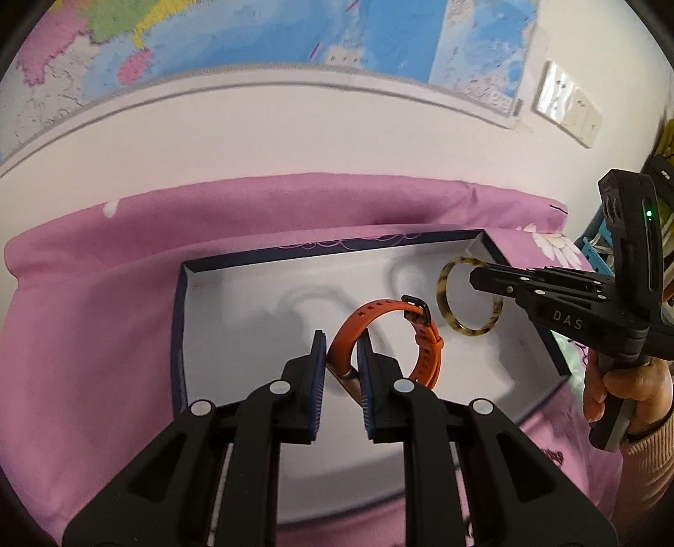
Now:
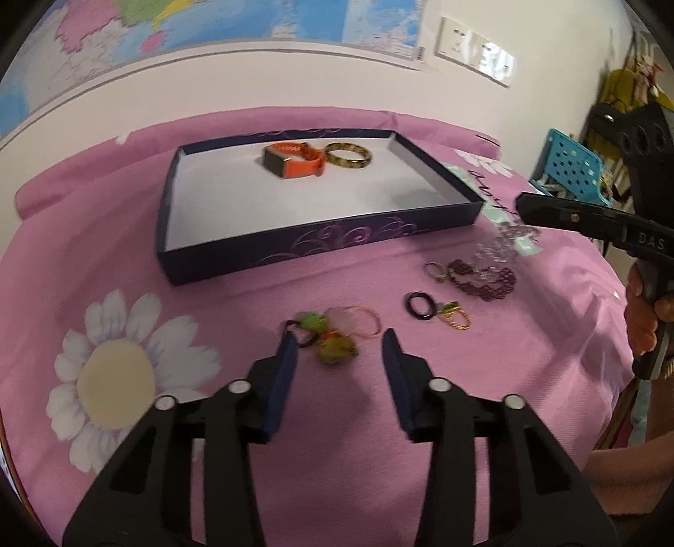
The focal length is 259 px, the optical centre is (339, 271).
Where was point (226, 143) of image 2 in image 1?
[255, 257]
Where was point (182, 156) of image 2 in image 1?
[190, 275]
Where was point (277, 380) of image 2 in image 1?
on the gripper
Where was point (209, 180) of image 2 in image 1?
[234, 331]
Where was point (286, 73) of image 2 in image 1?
[344, 123]
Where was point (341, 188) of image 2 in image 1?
hidden
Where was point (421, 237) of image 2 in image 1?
hidden
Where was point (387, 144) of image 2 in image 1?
[470, 247]
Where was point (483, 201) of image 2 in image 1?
[569, 373]
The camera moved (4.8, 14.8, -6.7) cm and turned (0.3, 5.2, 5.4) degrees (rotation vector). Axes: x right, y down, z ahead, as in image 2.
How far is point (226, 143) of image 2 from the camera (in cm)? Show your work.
Same point in image 1: (255, 257)
Lens distortion: too large to triangulate
Depth ≈ 25.6 cm
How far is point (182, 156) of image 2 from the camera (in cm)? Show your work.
Same point in image 1: (190, 275)
Lens distortion: too large to triangulate
Depth ≈ 23.6 cm
